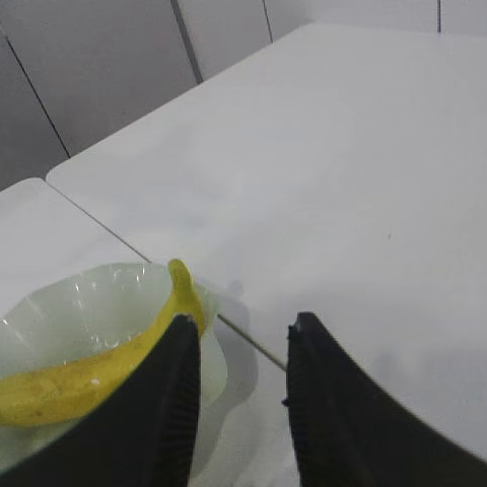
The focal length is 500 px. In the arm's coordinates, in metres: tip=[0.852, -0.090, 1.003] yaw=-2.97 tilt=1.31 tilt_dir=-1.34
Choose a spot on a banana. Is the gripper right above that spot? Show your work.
Banana: at (71, 380)
Where the gripper would land: below the picture
Offset right in the picture: about -0.171 m
Offset up in the picture: about 0.144 m
Picture right, in the arm's axes = (cos(yaw), sin(yaw)) = (cos(-2.97), sin(-2.97)) = (-0.985, -0.171)
Picture up, in the arm's axes = (-sin(yaw), cos(yaw)) = (0.171, -0.985)
Move = offset right * picture right + offset up * picture up = -0.171 * (-0.985, -0.171) + 0.144 * (0.171, -0.985) = (0.193, -0.113) m
Goal = tip + move = (0.852, -0.090) + (0.193, -0.113) = (1.045, -0.203) m
Distance to move = sqrt(0.193^2 + (-0.113)^2) = 0.224 m
Lined up (within 0.02 m)? 0.224 >= 0.02, so no
